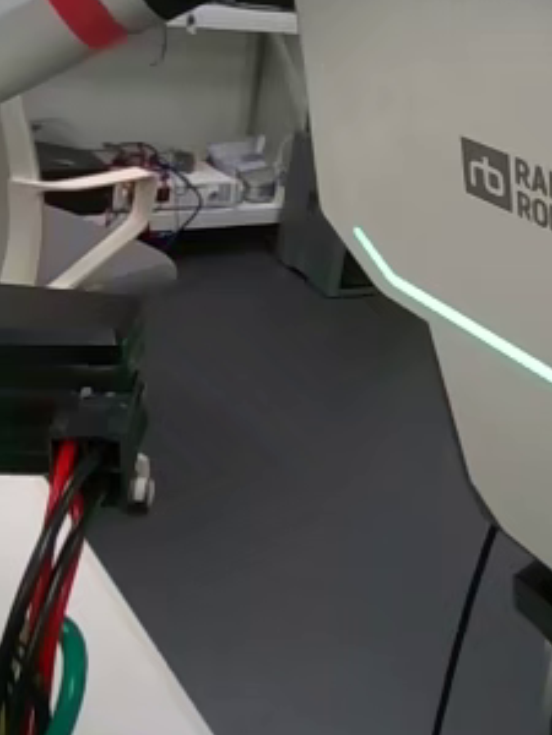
What's the z-distance of the spot at (x=457, y=525) from the camera?
[A] 2.33 metres
[B] 4.64 metres
[A]

Answer this for the image: the spot at (x=317, y=251) closer to the camera than the spot at (x=320, y=464)?
[A] No
[B] Yes
[A]

Answer this for the image: the spot at (x=361, y=177) closer to the camera than the spot at (x=352, y=684)?
[A] Yes
[B] No
[A]

How far off is the spot at (x=369, y=540) from whoever took this picture?
[A] 1.36 metres
[B] 2.23 metres
[C] 0.51 metres
[D] 0.83 metres
[B]

the depth at the spot at (x=268, y=339)?
[A] 3.12 metres
[B] 1.51 metres
[C] 4.49 metres
[D] 2.17 metres
[A]

what's the real distance the spot at (x=361, y=177) to the spot at (x=317, y=251)
[A] 10.26 metres
[B] 3.27 metres
[C] 18.17 metres
[D] 5.79 metres
[B]

